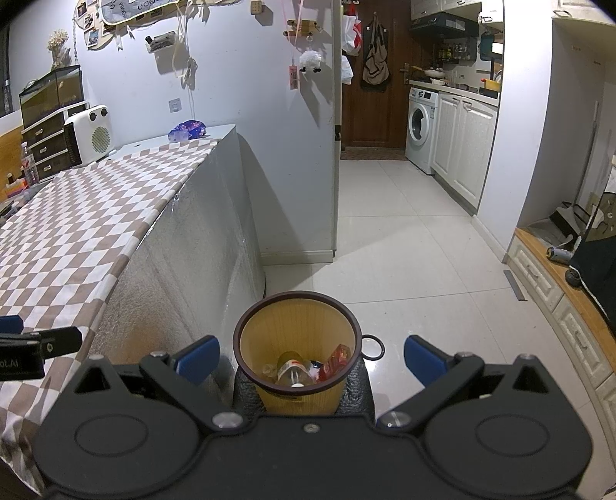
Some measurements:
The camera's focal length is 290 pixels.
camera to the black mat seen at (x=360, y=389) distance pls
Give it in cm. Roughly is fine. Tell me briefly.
72 cm, roughly.
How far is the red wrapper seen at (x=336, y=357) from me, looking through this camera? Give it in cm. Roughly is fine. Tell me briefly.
Roughly 57 cm.
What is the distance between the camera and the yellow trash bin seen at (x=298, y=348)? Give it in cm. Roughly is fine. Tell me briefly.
Roughly 72 cm.
